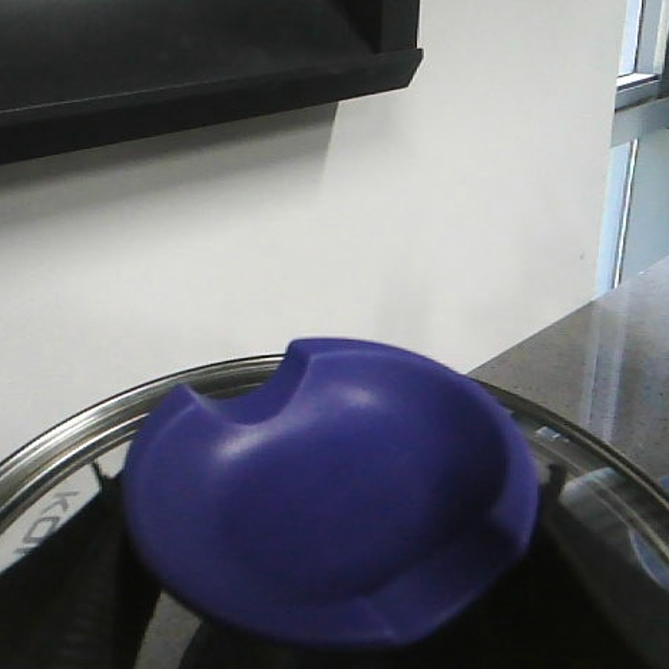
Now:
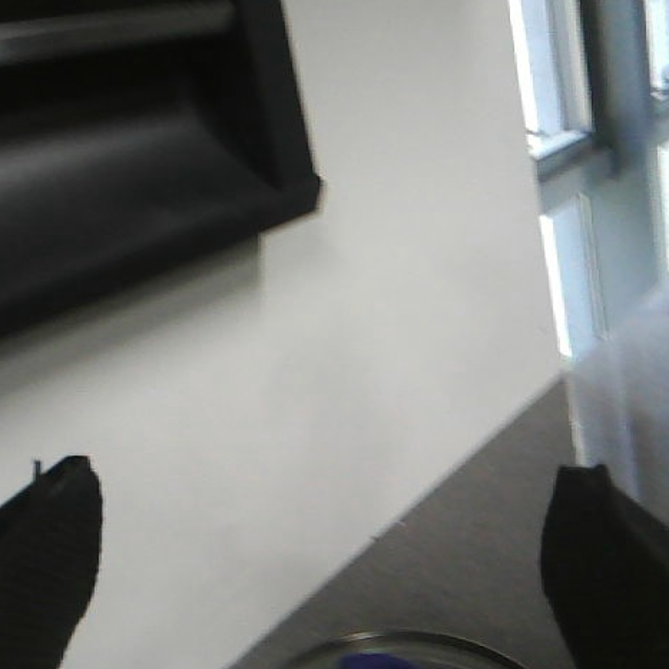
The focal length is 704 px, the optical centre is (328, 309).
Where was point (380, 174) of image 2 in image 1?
[468, 65]
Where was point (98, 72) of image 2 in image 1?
out of view
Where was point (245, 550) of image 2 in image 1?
hidden
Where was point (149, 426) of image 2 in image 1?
[198, 276]
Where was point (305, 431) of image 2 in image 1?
[341, 315]
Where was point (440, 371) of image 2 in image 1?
[478, 284]
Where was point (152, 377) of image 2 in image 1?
[209, 228]
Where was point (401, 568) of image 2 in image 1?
hidden
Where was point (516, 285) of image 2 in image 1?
[569, 213]
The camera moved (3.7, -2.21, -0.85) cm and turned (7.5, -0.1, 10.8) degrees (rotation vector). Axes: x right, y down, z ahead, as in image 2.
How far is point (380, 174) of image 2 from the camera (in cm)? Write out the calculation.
In image 1: (468, 65)
Lens distortion: small
Corrected for the turn = (468, 65) rotated by (-7.5, 0.1, -10.8) degrees = (426, 143)
Parallax in x = 426 - 380 = 46 px
Pixels from centre = 426 - 328 = 98 px
Depth = (focal length * move right - pixels from centre * move ahead) / parallax = (704 * 3.7 - 98 * (-0.85)) / 46 = (2604.8 - (-83.3)) / 46 = 2688.1 / 46 = 58.4 cm
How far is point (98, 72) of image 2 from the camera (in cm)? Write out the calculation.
In image 1: out of view, so can't triangulate
Estimated depth: about 38.3 cm
